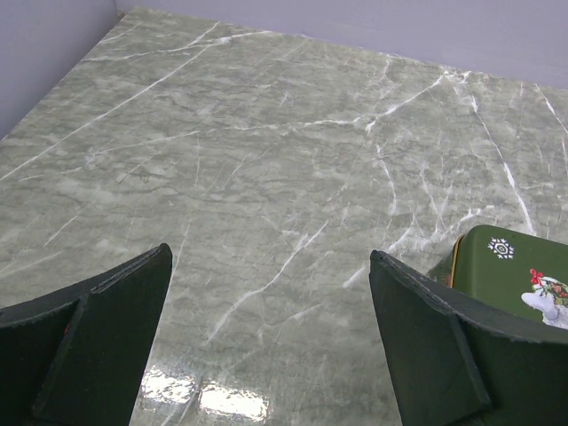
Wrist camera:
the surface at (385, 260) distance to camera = 0.129 metres.
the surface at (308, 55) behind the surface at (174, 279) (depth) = 0.184 metres.
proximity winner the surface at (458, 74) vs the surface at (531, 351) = The surface at (531, 351).
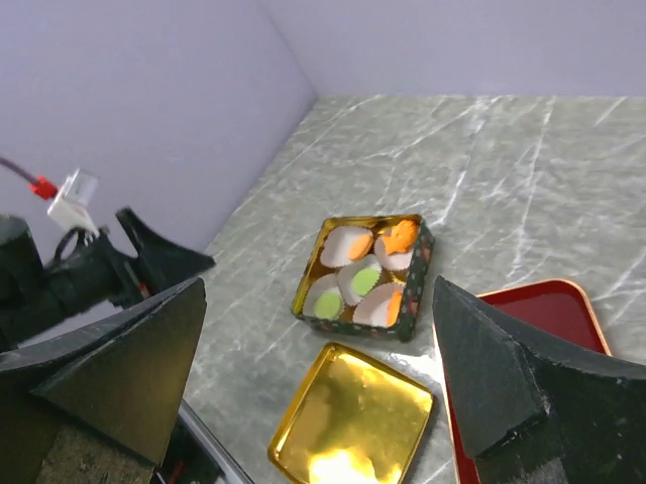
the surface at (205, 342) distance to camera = 0.702 metres.
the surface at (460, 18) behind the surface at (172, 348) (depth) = 0.481 metres.
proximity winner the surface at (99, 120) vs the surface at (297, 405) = The surface at (297, 405).
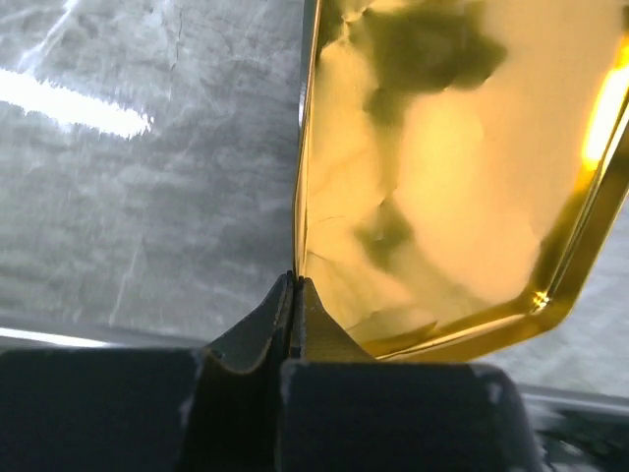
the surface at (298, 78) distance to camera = 0.177 metres.
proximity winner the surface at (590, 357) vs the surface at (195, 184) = The surface at (195, 184).
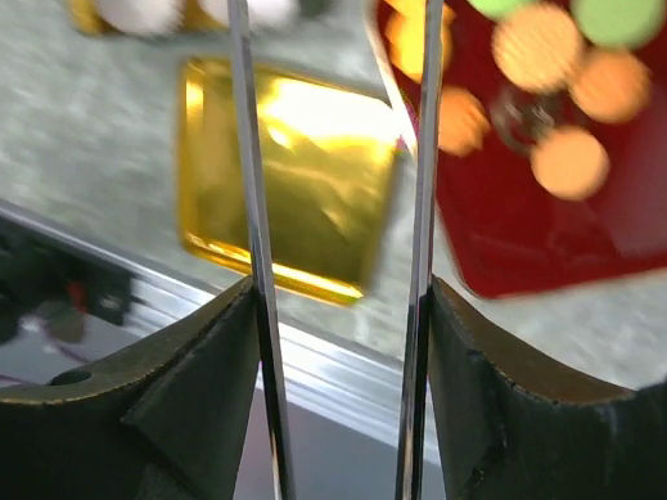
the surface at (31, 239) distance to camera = 0.531 metres.
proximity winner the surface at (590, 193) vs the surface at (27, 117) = The surface at (590, 193).
